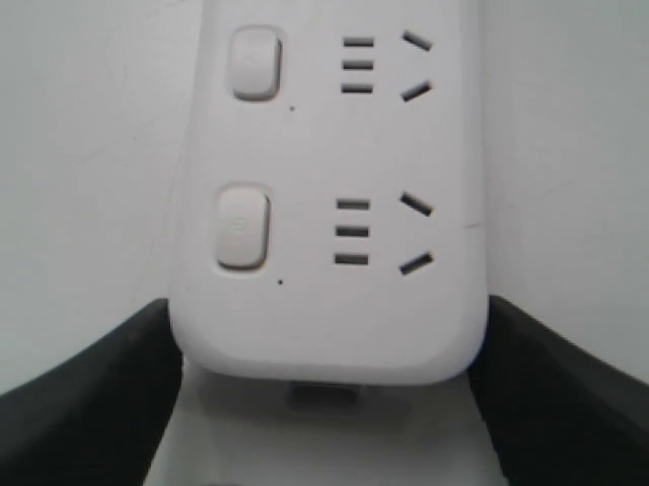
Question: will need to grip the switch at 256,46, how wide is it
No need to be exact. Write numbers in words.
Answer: One centimetre

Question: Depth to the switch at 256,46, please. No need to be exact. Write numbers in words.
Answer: Eleven centimetres

